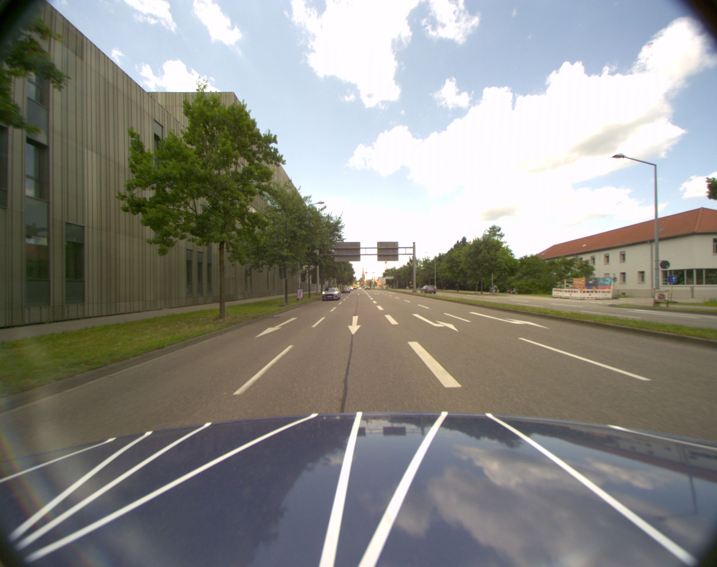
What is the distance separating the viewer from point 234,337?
875cm

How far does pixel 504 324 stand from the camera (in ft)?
31.0

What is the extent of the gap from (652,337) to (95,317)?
833 inches

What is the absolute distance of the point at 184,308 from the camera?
18.4 meters

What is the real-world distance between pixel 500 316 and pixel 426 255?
61.6 meters

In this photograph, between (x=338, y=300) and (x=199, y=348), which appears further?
(x=338, y=300)

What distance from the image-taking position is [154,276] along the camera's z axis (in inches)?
628

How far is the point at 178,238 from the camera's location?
359 inches

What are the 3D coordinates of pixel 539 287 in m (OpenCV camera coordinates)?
(29.07, 0.14, 40.73)

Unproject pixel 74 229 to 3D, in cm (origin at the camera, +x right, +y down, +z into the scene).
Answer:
(-1306, -257, 1153)

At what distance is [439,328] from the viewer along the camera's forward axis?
896 centimetres

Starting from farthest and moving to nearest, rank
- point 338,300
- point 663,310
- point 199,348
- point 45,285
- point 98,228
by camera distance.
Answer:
point 338,300, point 663,310, point 98,228, point 45,285, point 199,348

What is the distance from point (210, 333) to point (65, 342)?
3888 mm

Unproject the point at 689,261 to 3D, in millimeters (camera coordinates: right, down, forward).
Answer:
(42340, -3162, 32363)

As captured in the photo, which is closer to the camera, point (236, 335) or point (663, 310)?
point (236, 335)

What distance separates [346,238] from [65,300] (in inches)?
1280

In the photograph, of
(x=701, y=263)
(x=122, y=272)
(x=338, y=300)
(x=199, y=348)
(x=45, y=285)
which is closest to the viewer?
(x=199, y=348)

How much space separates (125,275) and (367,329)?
1419 centimetres

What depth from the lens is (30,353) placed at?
21.0 ft

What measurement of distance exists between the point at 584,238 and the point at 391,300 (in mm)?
58590

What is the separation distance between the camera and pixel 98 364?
208 inches

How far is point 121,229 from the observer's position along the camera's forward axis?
543 inches

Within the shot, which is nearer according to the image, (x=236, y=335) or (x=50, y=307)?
(x=236, y=335)
